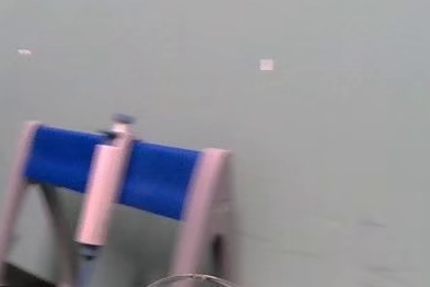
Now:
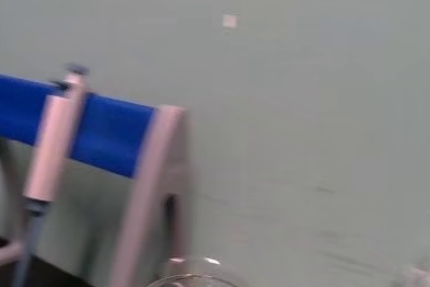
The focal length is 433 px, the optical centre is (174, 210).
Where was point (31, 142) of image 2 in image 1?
[81, 189]
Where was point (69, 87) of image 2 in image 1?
[116, 135]
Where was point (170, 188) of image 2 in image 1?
[217, 228]
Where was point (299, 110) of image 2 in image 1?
[341, 145]
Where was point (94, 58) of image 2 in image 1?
[137, 107]
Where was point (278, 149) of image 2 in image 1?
[323, 185]
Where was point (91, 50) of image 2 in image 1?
[133, 100]
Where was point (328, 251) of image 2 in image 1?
[382, 286]
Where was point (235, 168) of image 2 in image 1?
[280, 205]
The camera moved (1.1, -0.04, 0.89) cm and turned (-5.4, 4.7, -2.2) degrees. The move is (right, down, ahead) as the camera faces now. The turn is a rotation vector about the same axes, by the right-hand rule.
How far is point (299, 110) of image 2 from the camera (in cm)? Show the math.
Same point in image 1: (341, 145)
Lens distortion: small
Corrected for the turn = (341, 145) rotated by (5.4, -4.7, 2.2) degrees = (307, 111)
Disparity in x = 307 - 299 = 8 px, too small to triangulate
Estimated depth ≈ 41.0 cm
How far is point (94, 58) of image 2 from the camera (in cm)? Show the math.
Same point in image 1: (137, 107)
Lens distortion: small
Corrected for the turn = (137, 107) rotated by (5.4, -4.7, 2.2) degrees = (104, 59)
Disparity in x = 104 - 94 = 10 px
Pixels from centre = 104 - 174 = -70 px
Depth = (focal length × move right - pixels from centre × move ahead) / disparity = (433 × 1.1 - (-70) × 0.89) / 10 = (476.3 - (-62.3)) / 10 = 538.6 / 10 = 53.9 cm
